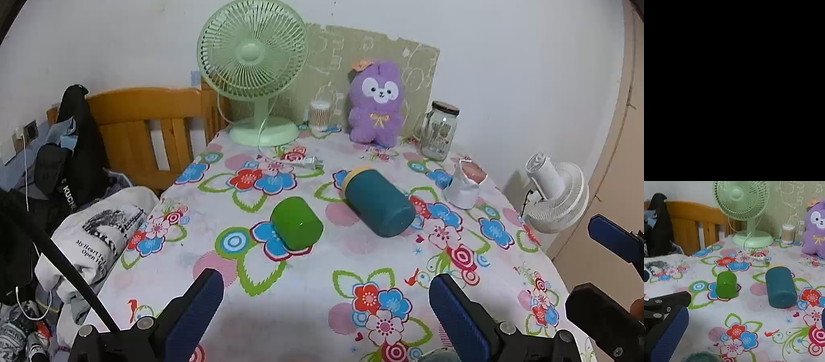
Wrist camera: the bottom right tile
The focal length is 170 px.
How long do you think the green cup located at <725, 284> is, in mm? 67 millimeters
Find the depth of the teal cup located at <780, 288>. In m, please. 0.349 meters
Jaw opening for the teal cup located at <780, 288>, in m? 0.065 meters
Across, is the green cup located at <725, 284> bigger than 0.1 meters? no
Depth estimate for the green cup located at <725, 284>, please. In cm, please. 36.7 centimeters
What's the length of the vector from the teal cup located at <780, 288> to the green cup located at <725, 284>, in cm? 12.0 centimeters
